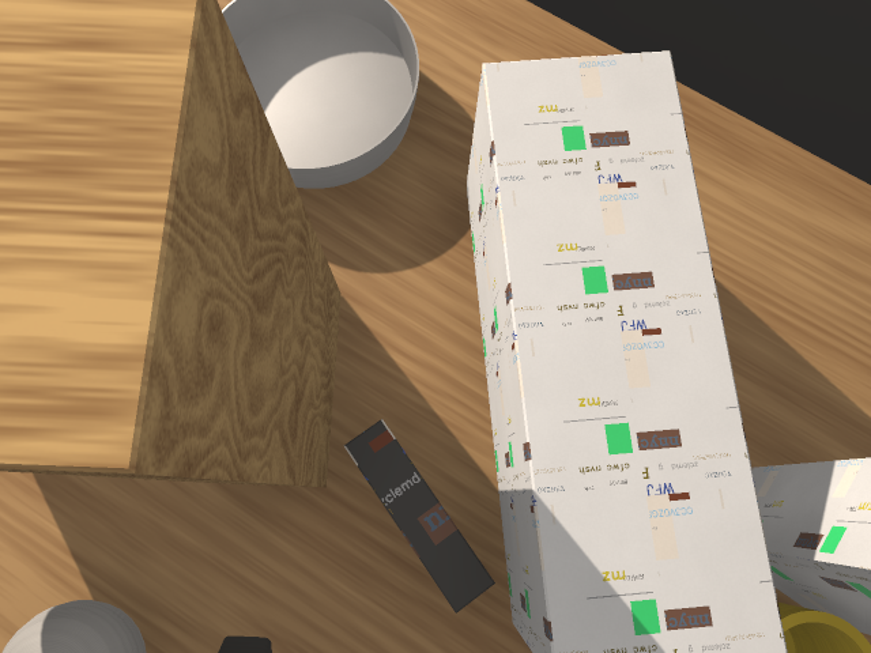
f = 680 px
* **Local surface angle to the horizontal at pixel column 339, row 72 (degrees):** 0
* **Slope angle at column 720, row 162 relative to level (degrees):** 0
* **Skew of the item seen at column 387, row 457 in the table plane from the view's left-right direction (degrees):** 55
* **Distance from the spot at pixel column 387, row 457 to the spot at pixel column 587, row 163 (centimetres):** 15.3
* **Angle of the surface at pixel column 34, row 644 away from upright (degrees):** 53
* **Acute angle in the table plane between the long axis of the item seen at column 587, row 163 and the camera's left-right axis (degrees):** 85
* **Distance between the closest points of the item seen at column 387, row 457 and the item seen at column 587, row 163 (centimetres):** 0.8
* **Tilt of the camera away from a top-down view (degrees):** 14
